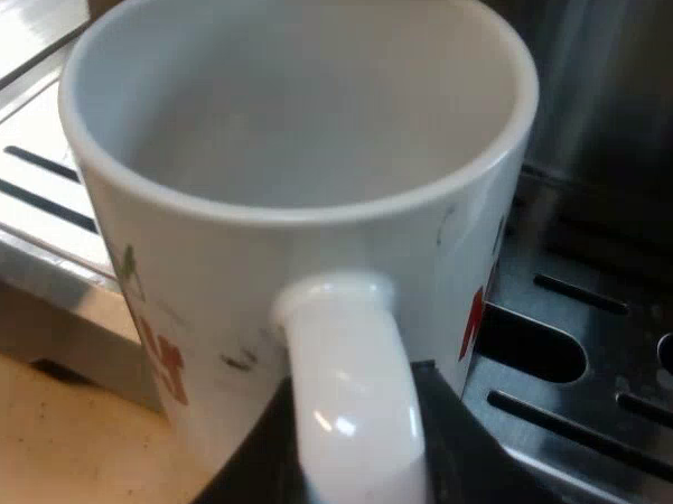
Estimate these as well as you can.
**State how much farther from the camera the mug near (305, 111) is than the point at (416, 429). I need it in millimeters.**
Roughly 85 millimeters.

